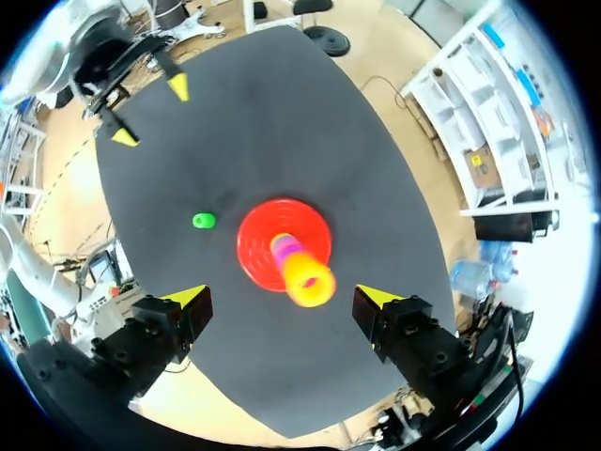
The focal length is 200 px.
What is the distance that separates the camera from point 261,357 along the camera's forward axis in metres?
0.356

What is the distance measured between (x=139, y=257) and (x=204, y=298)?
0.381 metres

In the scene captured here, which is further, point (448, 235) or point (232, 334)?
point (448, 235)

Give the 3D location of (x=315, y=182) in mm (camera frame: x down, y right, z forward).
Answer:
(-71, 49, 376)

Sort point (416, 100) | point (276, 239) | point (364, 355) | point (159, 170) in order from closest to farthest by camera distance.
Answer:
point (276, 239) < point (159, 170) < point (364, 355) < point (416, 100)

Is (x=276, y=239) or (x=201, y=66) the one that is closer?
(x=276, y=239)

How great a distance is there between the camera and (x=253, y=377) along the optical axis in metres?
0.352

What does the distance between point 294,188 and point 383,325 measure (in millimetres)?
324

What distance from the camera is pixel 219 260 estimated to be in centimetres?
35.8

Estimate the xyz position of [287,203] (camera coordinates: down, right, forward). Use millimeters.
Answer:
(-28, -3, 349)

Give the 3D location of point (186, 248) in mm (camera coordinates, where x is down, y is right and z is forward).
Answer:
(57, -203, 352)

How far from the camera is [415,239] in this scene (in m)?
0.394

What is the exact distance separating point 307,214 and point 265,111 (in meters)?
0.234

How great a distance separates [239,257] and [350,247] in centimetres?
21.3

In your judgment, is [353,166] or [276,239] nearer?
[276,239]

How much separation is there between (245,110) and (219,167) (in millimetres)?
137

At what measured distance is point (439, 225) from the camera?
118.3cm

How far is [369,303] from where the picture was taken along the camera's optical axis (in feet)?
0.272

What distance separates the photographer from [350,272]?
37.9 cm

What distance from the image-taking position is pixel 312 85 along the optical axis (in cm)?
38.1

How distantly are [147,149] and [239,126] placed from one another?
0.734ft

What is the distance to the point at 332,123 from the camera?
0.382 m

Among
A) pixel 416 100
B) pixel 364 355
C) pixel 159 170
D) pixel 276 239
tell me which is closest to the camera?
pixel 276 239
